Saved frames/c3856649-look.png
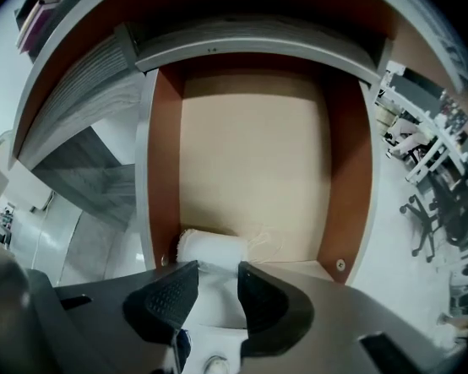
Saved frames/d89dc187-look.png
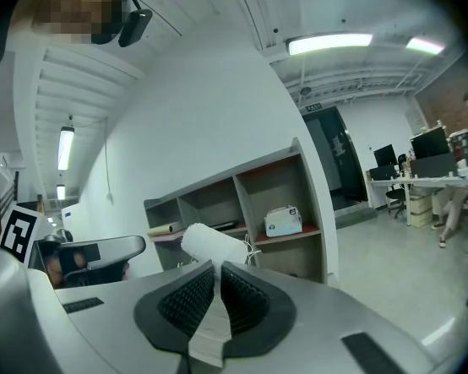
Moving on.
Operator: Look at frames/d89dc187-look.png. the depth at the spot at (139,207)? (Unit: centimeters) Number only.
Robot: 88.4
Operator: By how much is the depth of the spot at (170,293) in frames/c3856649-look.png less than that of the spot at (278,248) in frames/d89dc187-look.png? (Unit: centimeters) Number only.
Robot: 48.1
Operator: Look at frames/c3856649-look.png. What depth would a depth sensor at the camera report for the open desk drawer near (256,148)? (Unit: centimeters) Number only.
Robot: 12.2
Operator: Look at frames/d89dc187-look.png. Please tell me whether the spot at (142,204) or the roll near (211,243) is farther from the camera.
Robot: spot at (142,204)
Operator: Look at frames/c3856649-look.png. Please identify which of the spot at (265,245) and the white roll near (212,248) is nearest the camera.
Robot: white roll near (212,248)
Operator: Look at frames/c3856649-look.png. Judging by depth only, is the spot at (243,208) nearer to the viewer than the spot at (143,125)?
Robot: no
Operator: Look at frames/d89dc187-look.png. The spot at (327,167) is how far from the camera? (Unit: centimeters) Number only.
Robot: 298.7
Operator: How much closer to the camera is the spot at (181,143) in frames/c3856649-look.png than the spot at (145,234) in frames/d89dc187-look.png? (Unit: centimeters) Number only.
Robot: 73.8
